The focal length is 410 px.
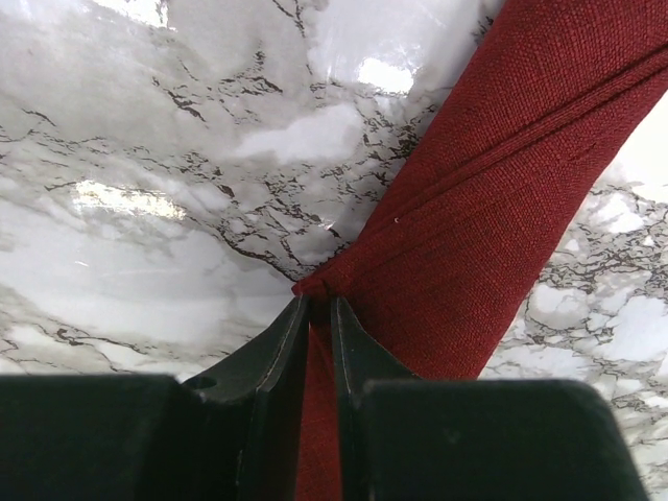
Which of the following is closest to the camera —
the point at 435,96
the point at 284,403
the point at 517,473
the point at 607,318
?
the point at 517,473

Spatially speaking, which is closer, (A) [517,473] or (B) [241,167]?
(A) [517,473]

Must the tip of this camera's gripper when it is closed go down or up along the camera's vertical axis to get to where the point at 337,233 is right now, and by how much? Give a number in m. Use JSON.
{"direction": "up", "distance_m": 0.027}

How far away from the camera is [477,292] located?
15.3 cm

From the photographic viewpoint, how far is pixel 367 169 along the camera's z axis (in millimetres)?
141

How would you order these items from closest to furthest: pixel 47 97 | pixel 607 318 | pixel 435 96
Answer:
pixel 47 97 → pixel 435 96 → pixel 607 318

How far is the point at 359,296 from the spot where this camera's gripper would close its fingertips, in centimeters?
1.6

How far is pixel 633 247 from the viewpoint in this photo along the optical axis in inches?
7.34

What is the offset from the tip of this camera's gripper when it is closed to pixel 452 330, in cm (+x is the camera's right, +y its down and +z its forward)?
(5.1, 1.0, 0.9)

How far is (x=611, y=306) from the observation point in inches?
7.97

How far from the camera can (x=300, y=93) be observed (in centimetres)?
12.5

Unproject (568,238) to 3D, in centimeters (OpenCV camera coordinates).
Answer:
(10.0, -0.7, 17.5)

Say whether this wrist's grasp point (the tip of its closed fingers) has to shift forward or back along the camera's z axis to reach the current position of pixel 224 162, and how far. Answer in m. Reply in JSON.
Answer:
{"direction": "back", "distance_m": 0.019}

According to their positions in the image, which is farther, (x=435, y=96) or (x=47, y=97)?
(x=435, y=96)

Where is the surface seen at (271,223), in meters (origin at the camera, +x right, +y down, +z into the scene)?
(-0.023, -0.011, 0.143)

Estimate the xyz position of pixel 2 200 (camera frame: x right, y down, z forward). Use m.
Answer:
(-0.100, -0.016, 0.121)

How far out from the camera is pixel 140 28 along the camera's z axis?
0.109 m

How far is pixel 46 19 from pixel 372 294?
12.6 cm

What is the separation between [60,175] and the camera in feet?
0.397

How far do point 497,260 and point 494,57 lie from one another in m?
0.068

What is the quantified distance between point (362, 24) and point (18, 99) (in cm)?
9.8

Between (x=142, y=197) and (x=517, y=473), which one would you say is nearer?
(x=517, y=473)

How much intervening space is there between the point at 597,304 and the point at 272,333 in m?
0.172

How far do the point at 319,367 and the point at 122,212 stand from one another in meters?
0.089

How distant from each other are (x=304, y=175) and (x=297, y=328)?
5.2 cm

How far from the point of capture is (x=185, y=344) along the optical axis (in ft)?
0.520

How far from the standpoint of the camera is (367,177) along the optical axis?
0.468 feet
